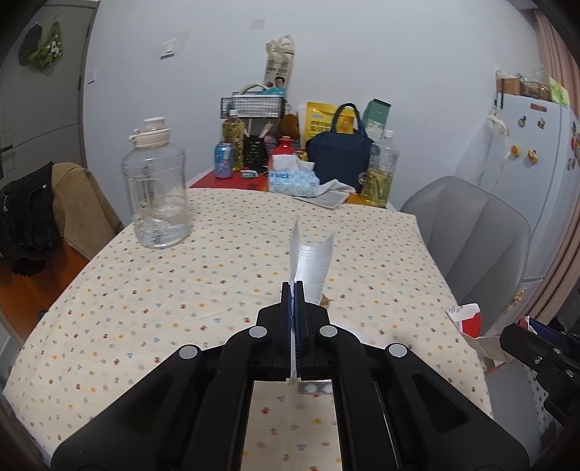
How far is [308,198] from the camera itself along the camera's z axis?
24.65 inches

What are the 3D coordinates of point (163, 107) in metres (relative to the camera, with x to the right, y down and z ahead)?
(-0.660, -0.650, 0.892)

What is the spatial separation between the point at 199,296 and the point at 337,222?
35.1cm

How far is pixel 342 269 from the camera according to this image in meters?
0.368

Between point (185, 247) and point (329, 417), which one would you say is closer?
point (329, 417)

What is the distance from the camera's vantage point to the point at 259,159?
33.61 inches

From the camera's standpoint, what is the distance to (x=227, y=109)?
2.585 feet

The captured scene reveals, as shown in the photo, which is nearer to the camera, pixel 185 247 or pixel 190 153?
pixel 185 247

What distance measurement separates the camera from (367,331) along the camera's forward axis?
0.259 meters

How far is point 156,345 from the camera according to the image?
0.203m

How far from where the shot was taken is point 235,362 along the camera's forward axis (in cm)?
6.1

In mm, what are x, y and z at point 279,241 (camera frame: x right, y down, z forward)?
(-20, 17, 423)

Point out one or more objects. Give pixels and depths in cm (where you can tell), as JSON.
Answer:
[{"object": "navy bag", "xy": [341, 159], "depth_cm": 66.3}, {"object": "big clear water jug", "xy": [157, 188]}, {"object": "clear plastic wrapper", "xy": [311, 265]}, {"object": "flowered tablecloth", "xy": [181, 290], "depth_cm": 28.7}, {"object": "tissue pack", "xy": [292, 179], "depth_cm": 59.6}]

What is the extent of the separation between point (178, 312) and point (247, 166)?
70.6 cm

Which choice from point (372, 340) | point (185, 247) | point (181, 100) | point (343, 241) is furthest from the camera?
point (181, 100)

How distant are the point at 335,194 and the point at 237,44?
838mm

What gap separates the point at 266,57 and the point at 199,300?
3.278ft

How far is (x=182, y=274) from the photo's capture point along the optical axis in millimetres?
314
